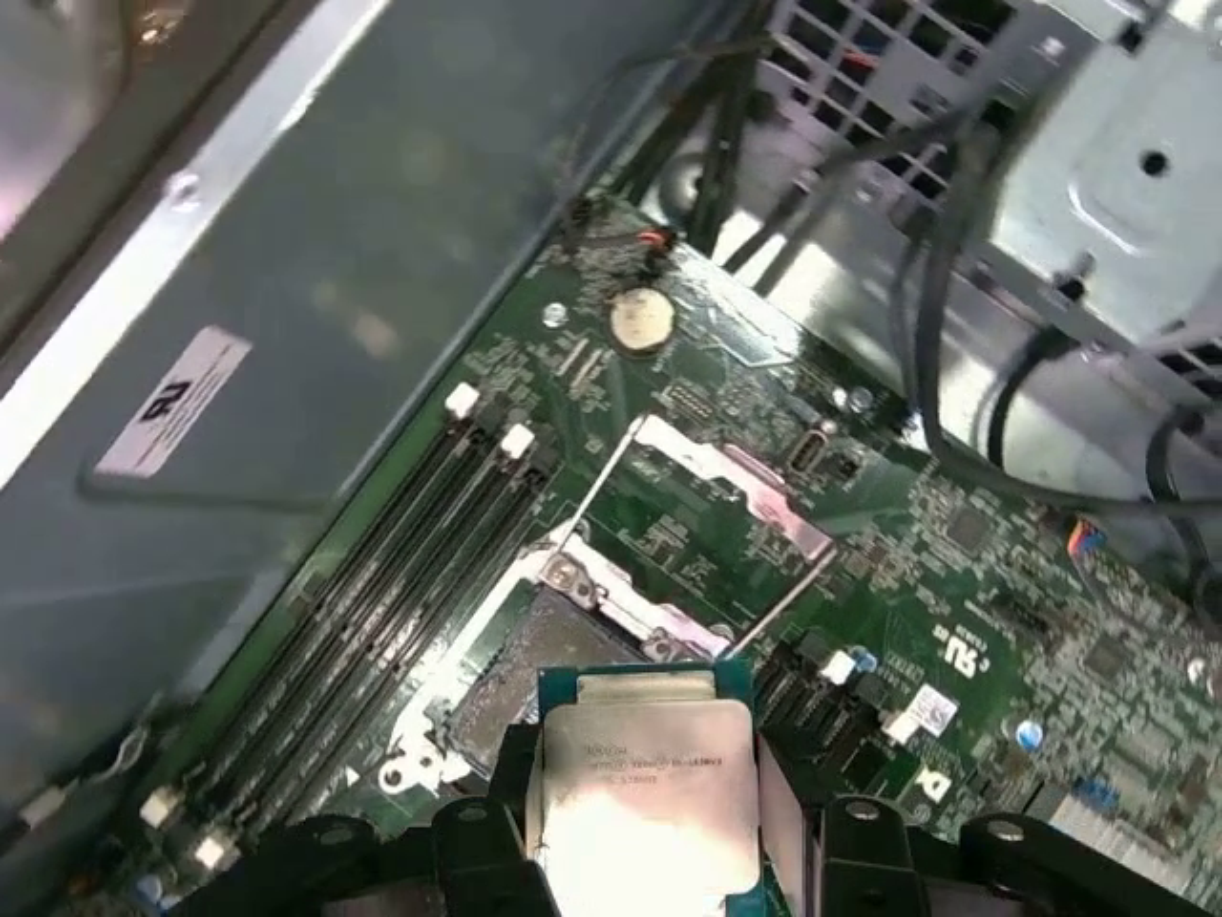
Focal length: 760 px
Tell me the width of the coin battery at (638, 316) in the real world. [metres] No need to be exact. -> roughly 0.02m
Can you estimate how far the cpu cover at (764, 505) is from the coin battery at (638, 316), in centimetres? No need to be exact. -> roughly 7cm
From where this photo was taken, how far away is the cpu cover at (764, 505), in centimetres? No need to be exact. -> roughly 24cm
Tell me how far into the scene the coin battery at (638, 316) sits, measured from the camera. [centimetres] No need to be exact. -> roughly 24cm
